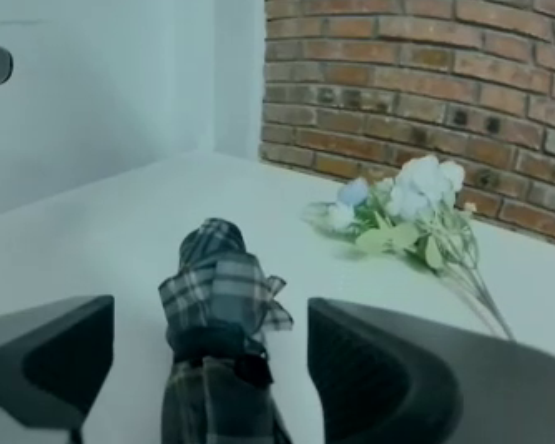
Q1. I need the actual distance from point (359, 137) to point (145, 193), not the on-screen one. Give it in inches.
A1. The estimated distance from point (145, 193) to point (359, 137) is 20.9 in.

Q2. How far does point (145, 193) lie from the point of view of this shot? Give it in inches.
A2. Point (145, 193) has a depth from the camera of 14.3 in.

Q3. Which of the two, point (429, 228) or point (268, 45), is further from the camera?
A3. Seen from the camera, of point (429, 228) and point (268, 45) the further one is point (268, 45).

Q4. Which is nearer to us in this shot, point (135, 200) or point (359, 137)?
A4. Weighing point (135, 200) against point (359, 137) for camera distance, the nearer is point (135, 200).

Q5. Give an estimate of the distance between point (268, 45) and point (429, 228). Give it in inches.
A5. The 3D distance between point (268, 45) and point (429, 228) comes to 24.6 in.

Q6. What's farther from the viewpoint: point (238, 193) or point (198, 117)?
A6. When point (238, 193) and point (198, 117) are compared by camera distance, the farther is point (198, 117).

Q7. What distance is there between point (135, 200) and point (198, 117)? Give it in inches.
A7. Taking depth into account, point (135, 200) and point (198, 117) are 12.8 in apart.

